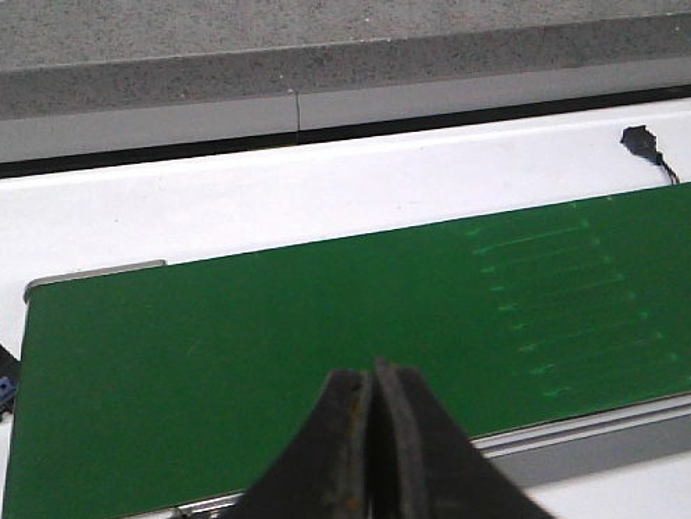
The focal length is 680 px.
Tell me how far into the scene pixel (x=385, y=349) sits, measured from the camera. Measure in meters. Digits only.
0.367
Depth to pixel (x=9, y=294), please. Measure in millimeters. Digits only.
483
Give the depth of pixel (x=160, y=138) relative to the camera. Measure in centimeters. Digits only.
57.4
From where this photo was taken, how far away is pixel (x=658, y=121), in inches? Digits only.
24.3
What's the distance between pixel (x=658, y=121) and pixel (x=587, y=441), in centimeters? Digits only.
38.0
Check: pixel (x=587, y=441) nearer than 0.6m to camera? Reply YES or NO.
YES.
